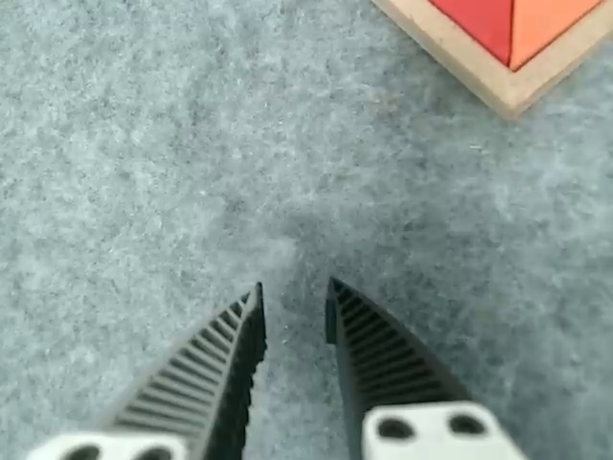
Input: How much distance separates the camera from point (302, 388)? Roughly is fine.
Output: 16 centimetres
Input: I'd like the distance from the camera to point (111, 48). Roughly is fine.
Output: 18 centimetres
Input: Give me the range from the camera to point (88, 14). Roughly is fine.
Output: 19 centimetres
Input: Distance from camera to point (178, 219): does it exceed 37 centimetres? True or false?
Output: False
